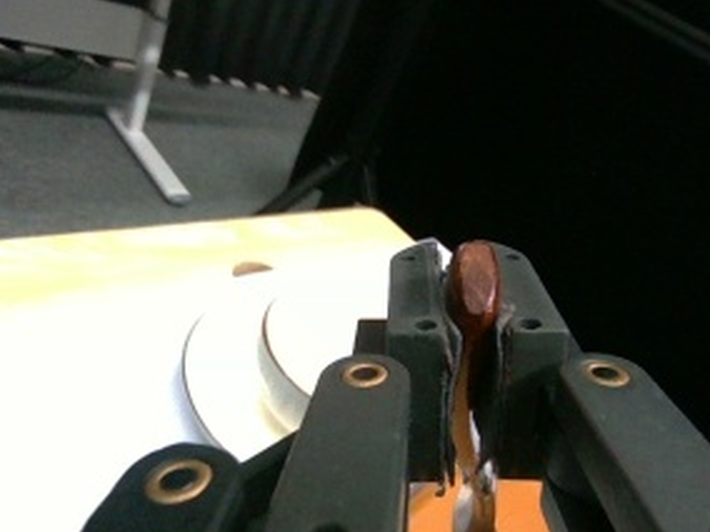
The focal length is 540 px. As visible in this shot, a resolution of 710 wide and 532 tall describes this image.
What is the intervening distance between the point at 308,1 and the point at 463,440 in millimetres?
2452

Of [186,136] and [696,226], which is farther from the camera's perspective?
[186,136]

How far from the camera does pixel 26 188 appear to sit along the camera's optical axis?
1.394 meters

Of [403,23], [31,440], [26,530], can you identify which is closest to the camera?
[26,530]

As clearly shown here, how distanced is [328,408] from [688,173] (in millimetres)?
1177

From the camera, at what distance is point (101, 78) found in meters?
1.973

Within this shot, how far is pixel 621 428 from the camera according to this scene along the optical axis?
0.059 m

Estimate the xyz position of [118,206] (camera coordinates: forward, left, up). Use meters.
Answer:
(1.480, 0.614, 0.157)

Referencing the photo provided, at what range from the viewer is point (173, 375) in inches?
13.86

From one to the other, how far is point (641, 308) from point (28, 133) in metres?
1.638

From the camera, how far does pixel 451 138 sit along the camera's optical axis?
4.531ft

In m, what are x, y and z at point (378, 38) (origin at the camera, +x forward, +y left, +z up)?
(1.369, -0.063, 0.572)

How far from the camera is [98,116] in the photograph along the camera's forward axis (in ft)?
5.906

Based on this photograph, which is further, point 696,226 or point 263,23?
point 263,23

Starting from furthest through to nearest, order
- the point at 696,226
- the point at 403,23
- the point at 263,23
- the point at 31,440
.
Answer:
the point at 263,23 → the point at 403,23 → the point at 696,226 → the point at 31,440

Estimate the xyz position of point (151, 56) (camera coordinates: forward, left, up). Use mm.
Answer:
(1598, 573, 596)

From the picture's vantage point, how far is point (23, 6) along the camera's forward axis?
4.715 ft

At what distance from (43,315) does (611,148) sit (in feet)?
3.609

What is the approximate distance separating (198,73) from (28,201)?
1.057 metres

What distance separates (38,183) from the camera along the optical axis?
142.9cm

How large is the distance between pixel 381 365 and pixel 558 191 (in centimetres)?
123.4

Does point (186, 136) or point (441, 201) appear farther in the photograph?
point (186, 136)

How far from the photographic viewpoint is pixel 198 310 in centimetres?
40.8
